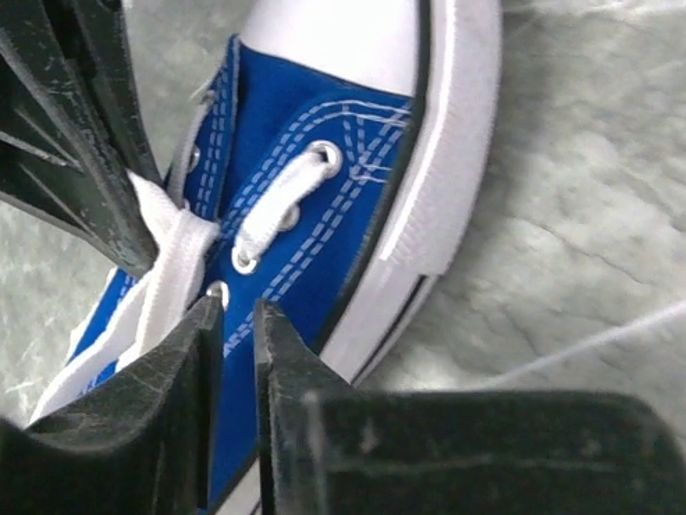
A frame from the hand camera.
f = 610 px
What's the camera's distance to the surface at (210, 421)? Answer in a sentence.
Along the camera's viewing axis, the surface at (210, 421) is 0.131 meters out.
Does the surface at (269, 167) lie beyond 0.28 meters of the camera?
Nope
What is the depth value of the surface at (131, 213)? Answer in a sentence.
The camera sees the surface at (131, 213) at a depth of 0.160 meters.
Depth of the surface at (85, 215) from the viewer? Answer in a sentence.
The camera sees the surface at (85, 215) at a depth of 0.173 meters.
From the camera, how far is the surface at (123, 167)? Answer in a sentence.
The distance from the camera to the surface at (123, 167) is 0.160 meters.
How far does the camera sit from the surface at (579, 110)? Answer in a sentence.
The depth of the surface at (579, 110) is 0.153 meters.
